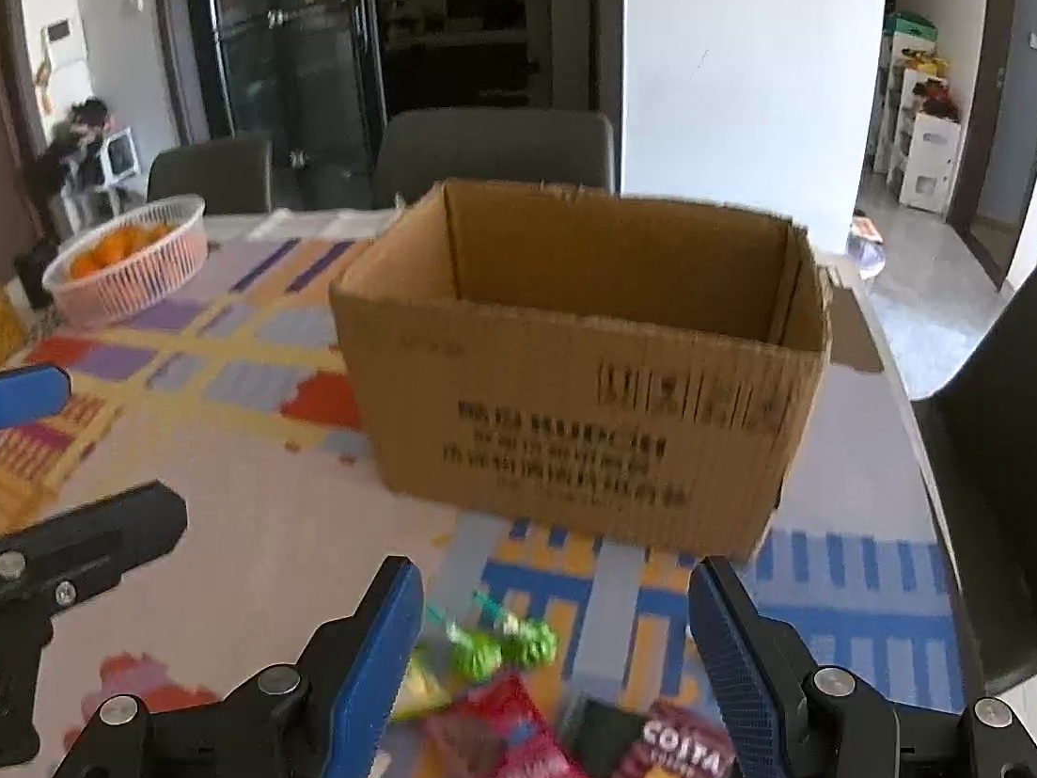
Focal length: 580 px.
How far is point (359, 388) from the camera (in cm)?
29.7
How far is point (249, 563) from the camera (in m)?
0.32
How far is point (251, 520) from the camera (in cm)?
34.1
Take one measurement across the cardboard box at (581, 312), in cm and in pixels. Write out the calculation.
Physical span ≈ 20.7 cm
Opposite edges: (541, 526), (605, 189)
Span in pixels = √((605 - 541)² + (526 - 189)²) = 343 px
